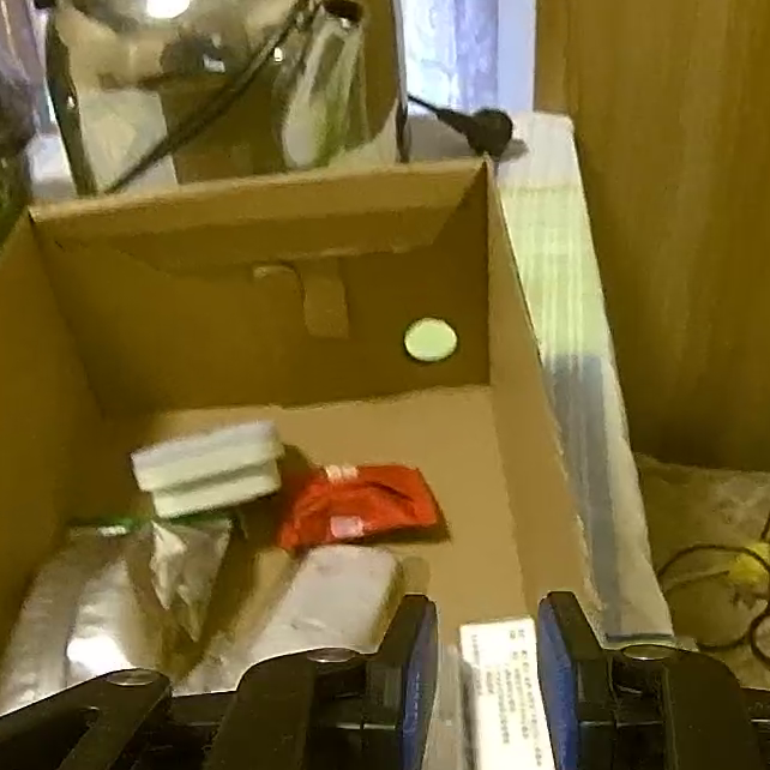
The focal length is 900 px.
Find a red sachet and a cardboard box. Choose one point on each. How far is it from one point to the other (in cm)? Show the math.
Red sachet: pixel (330, 501), depth: about 37.2 cm
Cardboard box: pixel (122, 323), depth: about 39.7 cm
Difference in the image plane: about 13.1 cm
Depth difference = 39.7 - 37.2 = 2.5 cm
Straight-line distance = sqrt(difference in the image plane^2 + depth difference^2) = sqrt(13.1^2 + 2.5^2) = 13.3 cm
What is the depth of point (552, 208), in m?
0.57
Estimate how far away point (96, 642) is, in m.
0.26
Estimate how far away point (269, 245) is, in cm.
37.8
